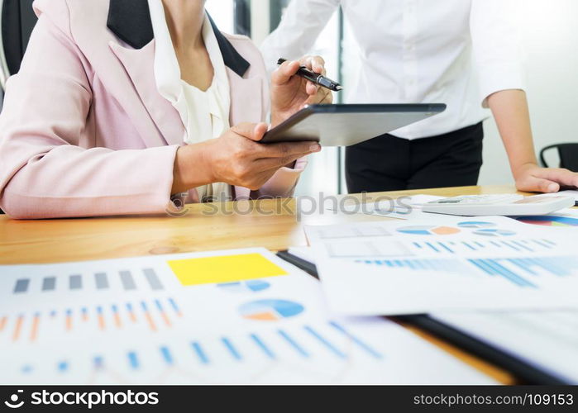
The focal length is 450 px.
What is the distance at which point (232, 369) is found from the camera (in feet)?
0.66

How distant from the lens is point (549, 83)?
3.03 metres

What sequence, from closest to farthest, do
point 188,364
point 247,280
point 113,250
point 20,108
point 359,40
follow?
point 188,364
point 247,280
point 113,250
point 20,108
point 359,40

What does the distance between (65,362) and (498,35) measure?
114cm

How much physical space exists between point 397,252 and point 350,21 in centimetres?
109

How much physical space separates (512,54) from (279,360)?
3.47 feet

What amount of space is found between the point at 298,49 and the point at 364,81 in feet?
0.74

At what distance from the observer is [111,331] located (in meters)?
0.24

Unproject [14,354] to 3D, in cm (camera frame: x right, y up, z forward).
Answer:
(-13, -7, 22)

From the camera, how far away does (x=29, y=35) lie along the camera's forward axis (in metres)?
0.85

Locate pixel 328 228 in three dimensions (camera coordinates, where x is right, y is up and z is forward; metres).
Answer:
(0.05, -0.03, 0.53)

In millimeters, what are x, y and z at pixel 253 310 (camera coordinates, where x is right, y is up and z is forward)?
(-21, -62, 268)

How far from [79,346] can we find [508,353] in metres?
0.21

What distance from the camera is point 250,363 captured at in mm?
206

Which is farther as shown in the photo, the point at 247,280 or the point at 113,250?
the point at 113,250

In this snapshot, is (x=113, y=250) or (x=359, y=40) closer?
(x=113, y=250)

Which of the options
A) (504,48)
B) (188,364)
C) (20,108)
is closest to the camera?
(188,364)

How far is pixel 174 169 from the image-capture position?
24.4 inches

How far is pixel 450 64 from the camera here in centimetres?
124

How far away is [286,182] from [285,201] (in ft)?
0.33

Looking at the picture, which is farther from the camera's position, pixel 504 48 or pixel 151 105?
pixel 504 48

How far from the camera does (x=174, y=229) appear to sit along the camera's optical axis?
1.79ft

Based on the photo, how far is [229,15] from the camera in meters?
2.70
